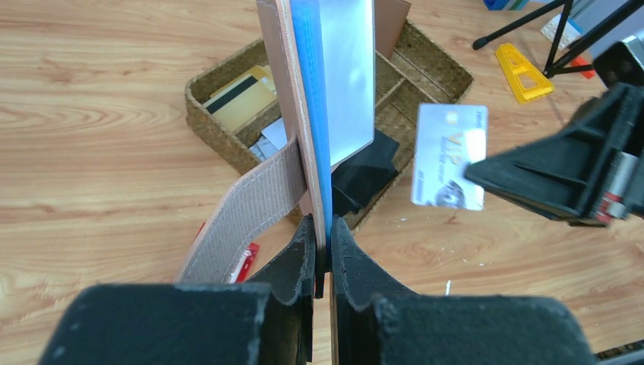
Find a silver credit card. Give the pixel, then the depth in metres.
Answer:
[449, 156], 0.265 metres

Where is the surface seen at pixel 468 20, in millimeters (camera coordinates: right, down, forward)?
(285, -335, 662)

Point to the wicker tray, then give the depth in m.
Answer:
(208, 125), 0.371 m

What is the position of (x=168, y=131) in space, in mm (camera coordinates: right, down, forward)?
(-197, -67, 404)

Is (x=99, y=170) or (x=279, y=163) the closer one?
(x=279, y=163)

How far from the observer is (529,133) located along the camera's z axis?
0.579 metres

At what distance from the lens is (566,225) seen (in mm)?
518

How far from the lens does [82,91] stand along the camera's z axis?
39.4 cm

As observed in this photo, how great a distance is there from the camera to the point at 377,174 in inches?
17.74

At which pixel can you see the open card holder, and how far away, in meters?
[346,77], 0.180 meters

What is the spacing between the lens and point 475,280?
43.6 centimetres

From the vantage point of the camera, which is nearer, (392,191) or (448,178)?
(448,178)

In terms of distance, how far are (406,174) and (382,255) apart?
0.420 ft

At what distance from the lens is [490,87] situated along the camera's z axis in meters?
0.598

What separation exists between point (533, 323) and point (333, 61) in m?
0.159

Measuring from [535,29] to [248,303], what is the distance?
0.901m

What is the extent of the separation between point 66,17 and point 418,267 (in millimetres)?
562

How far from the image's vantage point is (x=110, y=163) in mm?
371

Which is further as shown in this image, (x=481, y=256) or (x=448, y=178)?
(x=481, y=256)

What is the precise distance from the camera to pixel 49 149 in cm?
36.0
